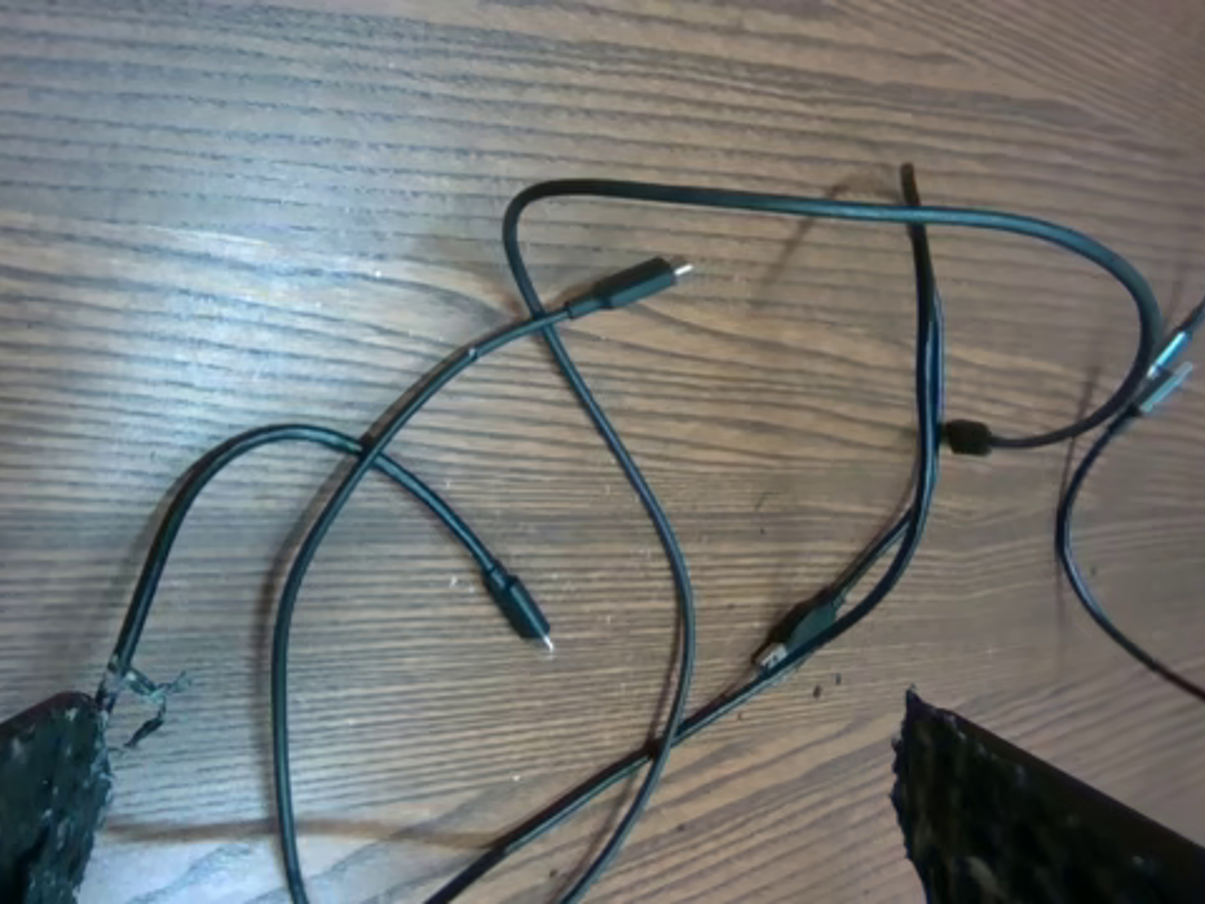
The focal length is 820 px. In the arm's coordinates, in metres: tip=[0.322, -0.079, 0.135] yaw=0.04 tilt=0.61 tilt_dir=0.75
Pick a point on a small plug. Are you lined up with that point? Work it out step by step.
Small plug: at (505, 591)
Where the gripper would land if lowered vertically: (258, 537)
Error right in the image ≈ 0.074 m
Error up in the image ≈ -0.022 m
Image right, in the arm's axes = (cos(yaw), sin(yaw)) = (cos(0.04), sin(0.04)) = (0.999, 0.040)
Image up, in the arm's axes = (-sin(yaw), cos(yaw)) = (-0.040, 0.999)
Move = error right × image right + error up × image up = 0.074 × (0.999, 0.040) + (-0.022) × (-0.040, 0.999) = (0.075, -0.019) m
Target = tip + move = (0.322, -0.079) + (0.075, -0.019) = (0.397, -0.098) m
Length of the move = √(0.075² + (-0.019)²) = 0.077 m
Lined up (within 0.02 m)? 0.077 ≥ 0.02, so no
